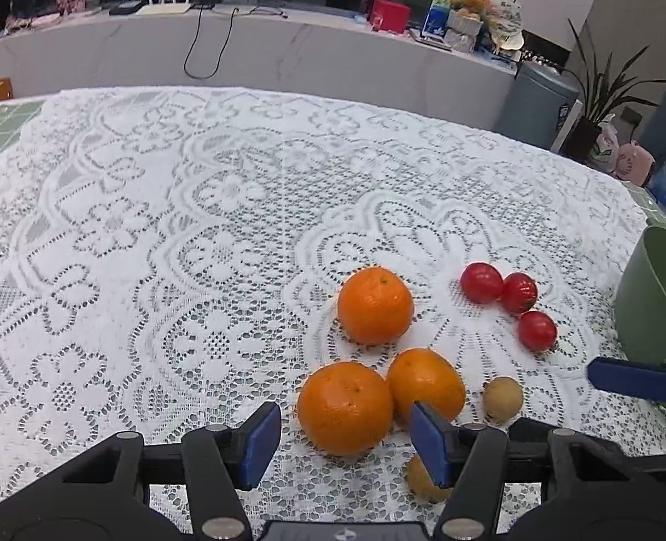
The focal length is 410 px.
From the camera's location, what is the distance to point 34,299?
0.719 ft

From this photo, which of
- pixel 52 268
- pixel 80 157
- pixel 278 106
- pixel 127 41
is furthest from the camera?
pixel 127 41

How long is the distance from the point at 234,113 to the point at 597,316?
0.428 metres

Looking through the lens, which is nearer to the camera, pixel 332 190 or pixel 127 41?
pixel 332 190

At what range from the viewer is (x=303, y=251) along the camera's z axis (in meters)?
0.295

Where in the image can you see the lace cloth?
[134, 233]

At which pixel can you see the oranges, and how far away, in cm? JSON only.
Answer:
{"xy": [345, 407], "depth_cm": 17.8}

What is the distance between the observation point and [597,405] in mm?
246

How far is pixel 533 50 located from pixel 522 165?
5.211 ft

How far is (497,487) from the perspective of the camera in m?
0.068

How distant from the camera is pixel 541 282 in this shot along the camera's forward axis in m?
0.329

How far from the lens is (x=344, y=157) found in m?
0.402

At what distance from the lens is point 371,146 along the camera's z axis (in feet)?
1.410

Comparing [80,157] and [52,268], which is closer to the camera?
[52,268]

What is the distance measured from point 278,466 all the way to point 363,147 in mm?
337

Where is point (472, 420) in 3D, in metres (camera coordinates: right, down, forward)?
(0.084, 0.089, 0.222)

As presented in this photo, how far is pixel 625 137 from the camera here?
1882mm

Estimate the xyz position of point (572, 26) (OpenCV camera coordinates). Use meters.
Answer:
(1.110, -1.206, 1.440)

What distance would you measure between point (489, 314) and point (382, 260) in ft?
0.294
